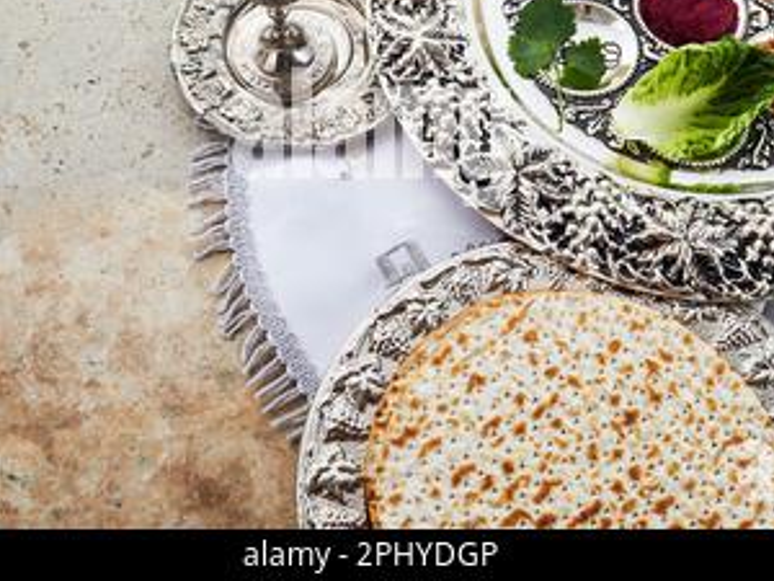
In the real world, how wide is the green parsley sprig at <555, 47>? Reply in plain English. Answer: Somewhere near 4.3cm.
